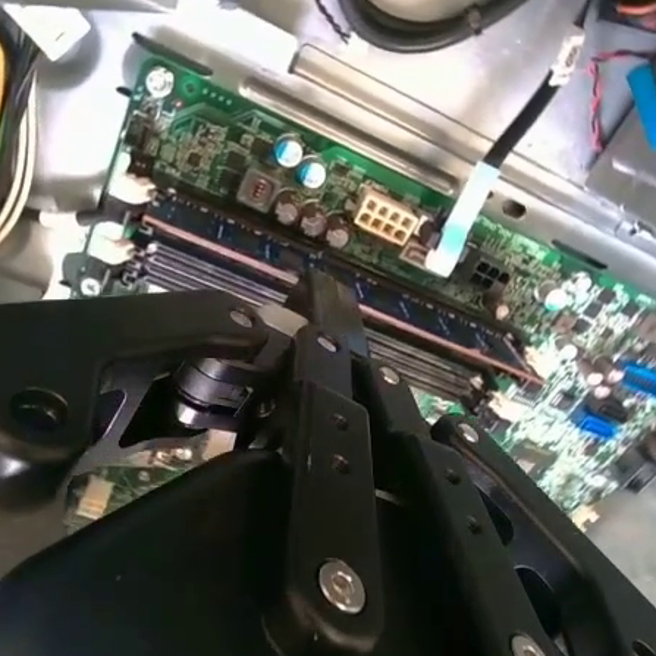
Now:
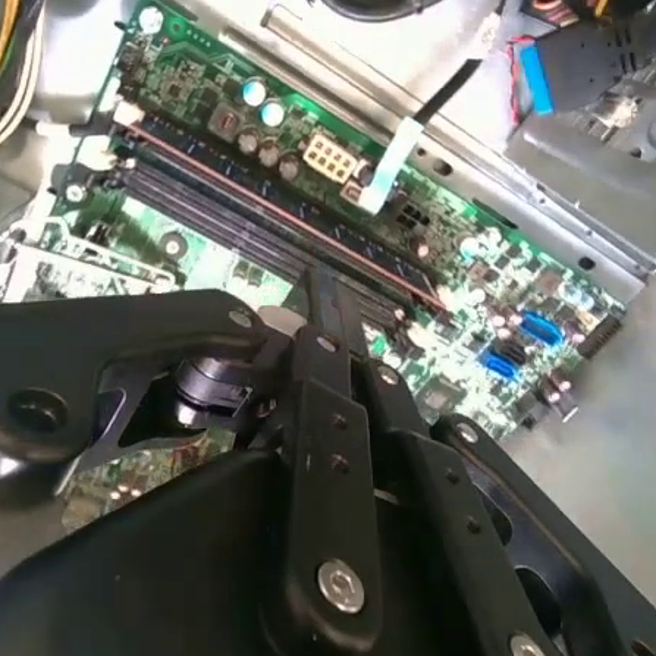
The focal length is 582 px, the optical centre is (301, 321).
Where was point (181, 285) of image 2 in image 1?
hidden
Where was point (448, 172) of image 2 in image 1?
[520, 213]
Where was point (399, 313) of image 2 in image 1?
[477, 381]
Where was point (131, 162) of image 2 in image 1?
[152, 247]
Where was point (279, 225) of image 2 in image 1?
hidden
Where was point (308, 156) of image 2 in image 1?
[360, 219]
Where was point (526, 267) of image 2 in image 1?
[621, 313]
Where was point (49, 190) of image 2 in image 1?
[61, 282]
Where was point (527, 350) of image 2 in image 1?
[626, 403]
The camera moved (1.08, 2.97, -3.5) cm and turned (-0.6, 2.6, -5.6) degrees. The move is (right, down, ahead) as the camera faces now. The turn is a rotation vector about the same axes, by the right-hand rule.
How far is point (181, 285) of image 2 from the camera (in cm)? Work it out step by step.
Same point in image 1: hidden, so can't triangulate
Estimated depth ~ 25.4 cm
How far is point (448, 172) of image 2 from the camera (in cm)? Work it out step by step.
Same point in image 1: (520, 213)
Lens distortion: small
With the camera's turn undone = (520, 213) rotated by (0.6, -2.6, 5.6) degrees = (500, 229)
Parallax in y = 229 - 172 = 57 px
Pixels from centre = 229 - 321 = -92 px
Depth = (focal length * move down - pixels from centre * move ahead) / parallax = (582 * 2.97 - (-92) * (-3.5)) / 57 = (1728.54 - 322) / 57 = 1406.54 / 57 = 24.7 cm
